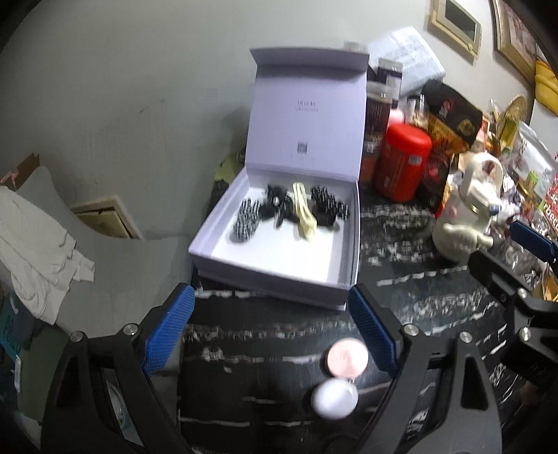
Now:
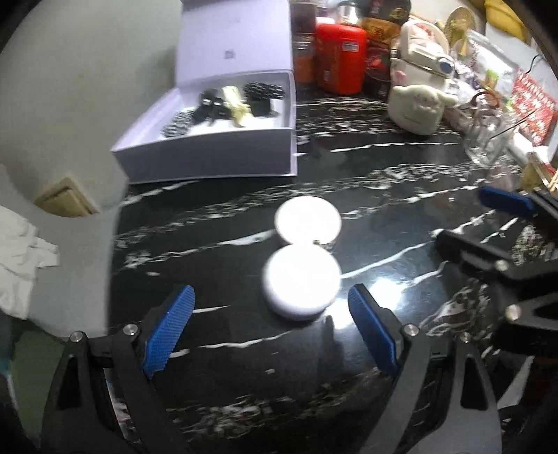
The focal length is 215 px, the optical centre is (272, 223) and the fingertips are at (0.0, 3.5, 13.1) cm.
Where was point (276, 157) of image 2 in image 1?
[335, 298]
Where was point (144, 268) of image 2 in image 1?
[218, 363]
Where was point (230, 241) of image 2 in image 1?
[290, 357]
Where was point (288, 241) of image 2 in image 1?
[334, 374]
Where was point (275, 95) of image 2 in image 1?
[341, 215]
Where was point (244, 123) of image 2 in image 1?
[310, 237]
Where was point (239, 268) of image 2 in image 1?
[294, 379]
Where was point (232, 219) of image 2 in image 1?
[293, 340]
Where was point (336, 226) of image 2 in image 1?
[365, 363]
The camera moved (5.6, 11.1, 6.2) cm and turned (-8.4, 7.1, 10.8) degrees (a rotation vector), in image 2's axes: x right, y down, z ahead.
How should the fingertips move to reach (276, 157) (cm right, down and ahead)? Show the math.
In image 1: (335, 298)
Lens distortion: too large to triangulate
Depth ≈ 21.5 cm
Right of the camera ≈ 0.4 cm
Down from the camera ≈ -6.8 cm
From the fingertips = (right, down, depth) − fingertips = (0.4, -6.8, 21.5) − (0.0, 3.5, 13.1) = (0.4, -10.3, 8.4) cm
Is that point where the fingertips would close? no
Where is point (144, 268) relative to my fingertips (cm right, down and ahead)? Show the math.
In image 1: (218, 363)
Lens distortion: too large to triangulate
Depth ≈ 17.5 cm
Right of the camera ≈ -12.2 cm
Down from the camera ≈ 4.2 cm
From the fingertips = (right, down, depth) − fingertips = (-12.2, 4.2, 17.5) − (0.0, 3.5, 13.1) = (-12.2, 0.7, 4.4) cm
Is that point where the fingertips would close? no
